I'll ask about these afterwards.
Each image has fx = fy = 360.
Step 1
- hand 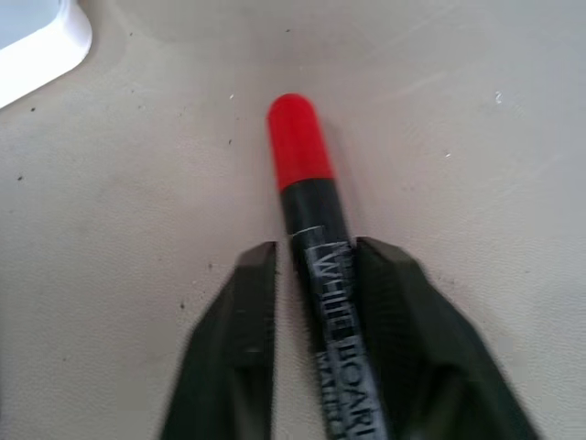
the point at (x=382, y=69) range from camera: 5 inches
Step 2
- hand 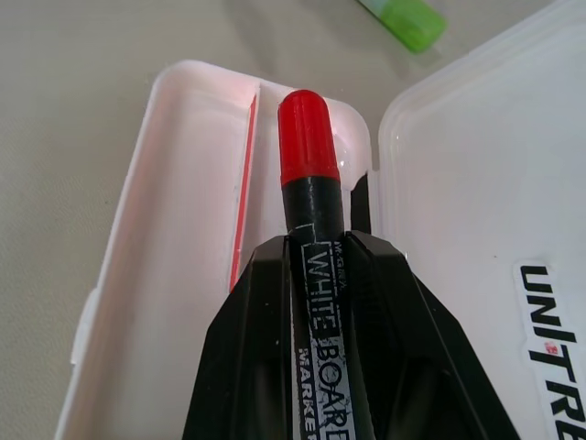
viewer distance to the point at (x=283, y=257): 3 inches
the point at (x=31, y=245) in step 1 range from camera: 4 inches
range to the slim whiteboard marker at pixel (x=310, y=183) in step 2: 4 inches
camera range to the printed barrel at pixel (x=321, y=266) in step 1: 4 inches
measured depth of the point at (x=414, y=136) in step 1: 5 inches
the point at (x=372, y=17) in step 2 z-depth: 9 inches
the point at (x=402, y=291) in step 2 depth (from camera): 3 inches
